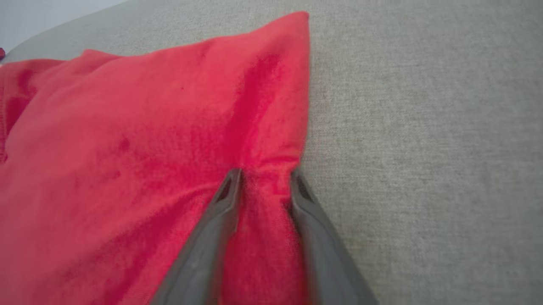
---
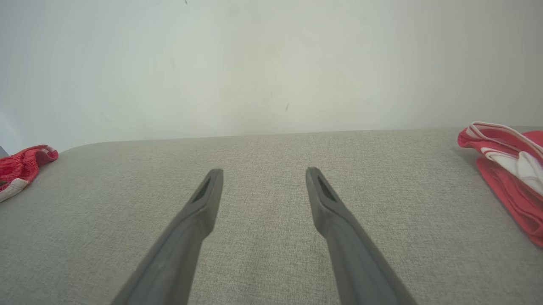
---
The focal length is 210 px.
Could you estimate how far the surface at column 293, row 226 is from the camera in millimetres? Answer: 185 millimeters
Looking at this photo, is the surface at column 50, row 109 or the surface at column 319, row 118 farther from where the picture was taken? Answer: The surface at column 50, row 109
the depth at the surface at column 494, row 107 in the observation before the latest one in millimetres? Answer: 92 millimeters
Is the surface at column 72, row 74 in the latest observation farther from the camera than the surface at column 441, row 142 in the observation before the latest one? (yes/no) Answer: Yes
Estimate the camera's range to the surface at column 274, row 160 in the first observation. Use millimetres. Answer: 106 millimeters
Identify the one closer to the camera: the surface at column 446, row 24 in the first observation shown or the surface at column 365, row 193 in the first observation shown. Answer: The surface at column 365, row 193 in the first observation shown
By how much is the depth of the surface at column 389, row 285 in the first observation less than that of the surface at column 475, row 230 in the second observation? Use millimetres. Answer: 78 millimeters
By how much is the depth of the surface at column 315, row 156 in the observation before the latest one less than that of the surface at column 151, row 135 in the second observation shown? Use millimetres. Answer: 526 millimeters
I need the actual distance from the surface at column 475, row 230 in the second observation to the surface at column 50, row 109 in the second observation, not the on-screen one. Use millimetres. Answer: 1074 millimeters
